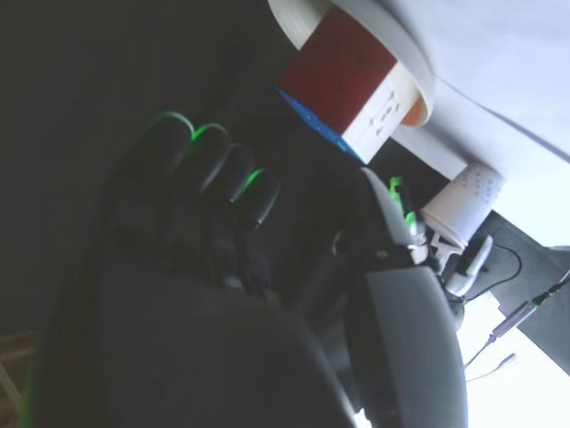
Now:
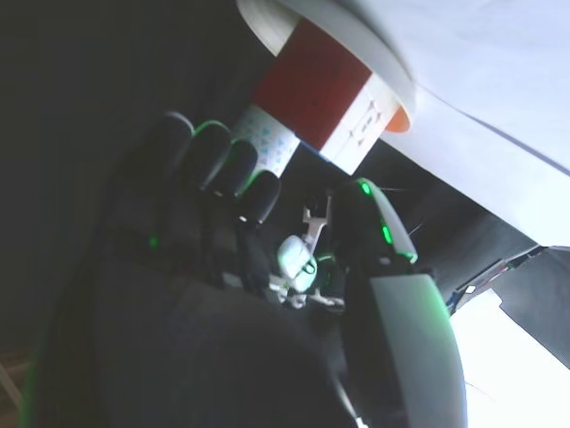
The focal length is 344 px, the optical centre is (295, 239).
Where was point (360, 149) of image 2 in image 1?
[377, 139]
